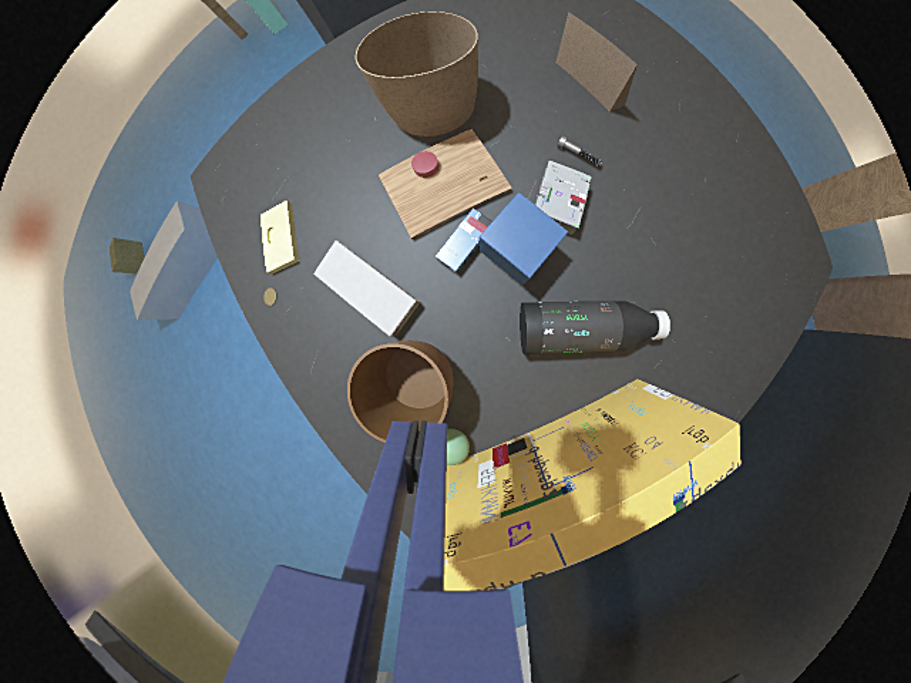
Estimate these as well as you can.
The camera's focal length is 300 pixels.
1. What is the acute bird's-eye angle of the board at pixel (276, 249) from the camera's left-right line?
75°
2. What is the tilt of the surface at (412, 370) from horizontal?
0°
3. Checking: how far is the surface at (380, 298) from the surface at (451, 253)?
84 mm
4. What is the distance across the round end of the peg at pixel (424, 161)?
29 mm
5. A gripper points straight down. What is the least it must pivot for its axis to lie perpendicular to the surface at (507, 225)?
0°
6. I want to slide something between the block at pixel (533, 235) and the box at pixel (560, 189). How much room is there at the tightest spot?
6 mm
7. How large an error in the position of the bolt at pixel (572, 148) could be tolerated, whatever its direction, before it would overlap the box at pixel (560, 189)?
31 mm
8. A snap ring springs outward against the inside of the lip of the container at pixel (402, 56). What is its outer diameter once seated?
117 mm
